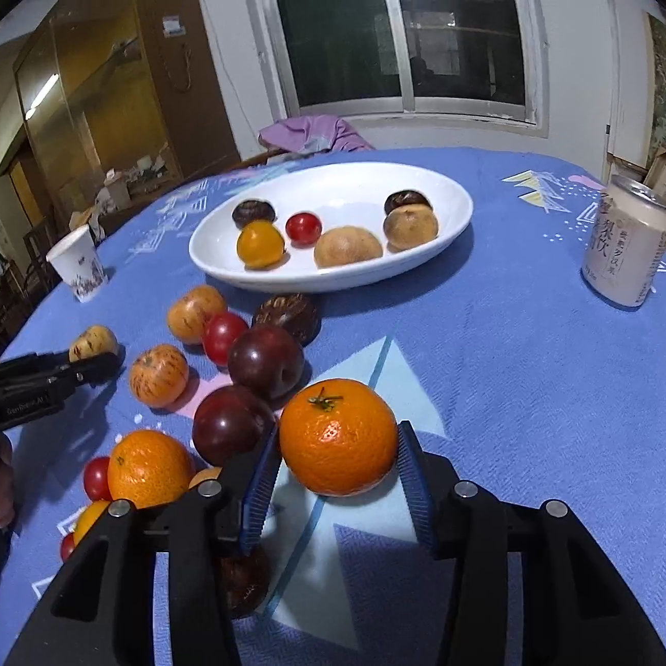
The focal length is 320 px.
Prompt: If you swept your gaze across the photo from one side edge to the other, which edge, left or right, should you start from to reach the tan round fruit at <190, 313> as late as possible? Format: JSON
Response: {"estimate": "right"}

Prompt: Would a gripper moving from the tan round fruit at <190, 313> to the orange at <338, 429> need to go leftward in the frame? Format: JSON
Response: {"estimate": "no"}

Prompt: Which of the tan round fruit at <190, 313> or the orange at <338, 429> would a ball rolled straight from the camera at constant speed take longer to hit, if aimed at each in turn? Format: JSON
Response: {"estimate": "the tan round fruit"}

